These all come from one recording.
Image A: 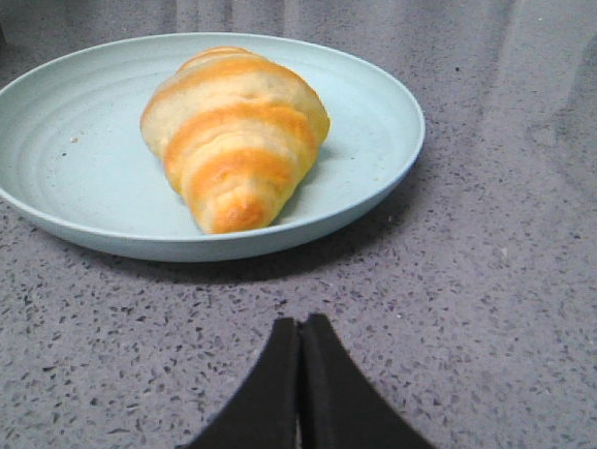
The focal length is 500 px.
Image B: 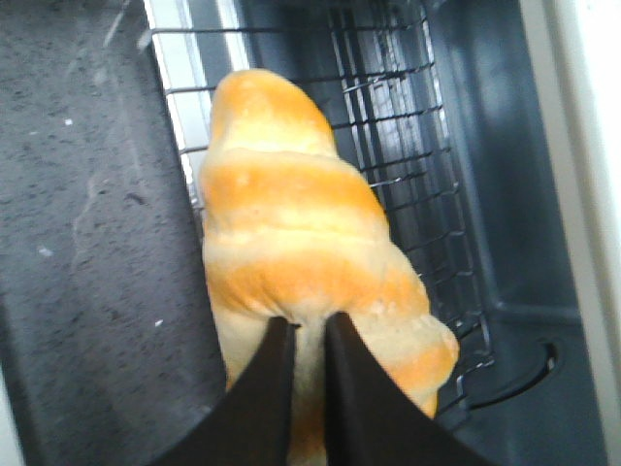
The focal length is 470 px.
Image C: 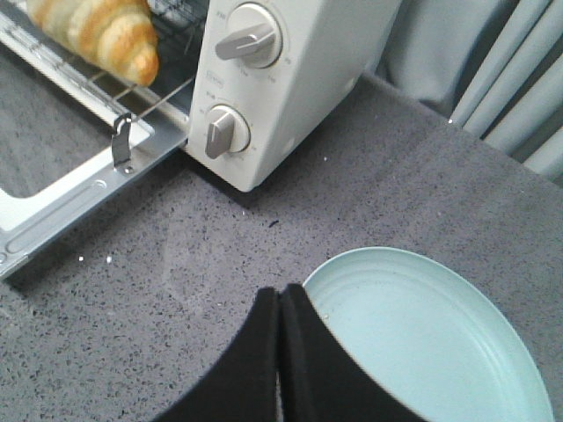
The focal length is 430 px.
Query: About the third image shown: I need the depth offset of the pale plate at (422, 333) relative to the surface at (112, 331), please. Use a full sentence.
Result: The range offset of the pale plate at (422, 333) beyond the surface at (112, 331) is 7.0 cm.
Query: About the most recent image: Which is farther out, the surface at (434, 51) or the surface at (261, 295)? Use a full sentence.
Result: From the camera's viewpoint, the farther of the surface at (434, 51) and the surface at (261, 295) is the surface at (434, 51).
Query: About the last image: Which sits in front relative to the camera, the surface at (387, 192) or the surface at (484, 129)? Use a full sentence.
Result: Of the surface at (387, 192) and the surface at (484, 129), the one in front from the camera's view is the surface at (387, 192).
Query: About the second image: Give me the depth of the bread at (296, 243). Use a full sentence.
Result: The range from the camera to the bread at (296, 243) is 11.5 cm.
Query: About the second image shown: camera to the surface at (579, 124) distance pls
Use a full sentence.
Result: The depth at the surface at (579, 124) is 12.8 cm.
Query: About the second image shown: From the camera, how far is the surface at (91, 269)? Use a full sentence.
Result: From where the picture was taken, the surface at (91, 269) is about 23.0 cm away.
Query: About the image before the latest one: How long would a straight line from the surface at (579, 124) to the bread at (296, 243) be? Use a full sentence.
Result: Going straight from the surface at (579, 124) to the bread at (296, 243) covers 8.2 cm.
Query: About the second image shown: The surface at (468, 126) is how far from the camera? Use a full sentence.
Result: The z-distance from the camera to the surface at (468, 126) is 38.5 cm.
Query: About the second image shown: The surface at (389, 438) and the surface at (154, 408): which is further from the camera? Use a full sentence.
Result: Comparing the surface at (389, 438) with the surface at (154, 408), the object at greater depth is the surface at (154, 408).
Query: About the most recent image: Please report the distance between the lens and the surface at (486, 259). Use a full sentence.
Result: The z-distance from the camera to the surface at (486, 259) is 43.6 cm.
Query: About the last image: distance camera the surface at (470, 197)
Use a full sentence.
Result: The depth at the surface at (470, 197) is 49.0 cm.
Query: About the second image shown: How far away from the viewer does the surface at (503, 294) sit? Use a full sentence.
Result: As far as I can tell, the surface at (503, 294) is 40.4 cm from the camera.
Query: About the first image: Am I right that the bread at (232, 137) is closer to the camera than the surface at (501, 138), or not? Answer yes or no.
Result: Yes.
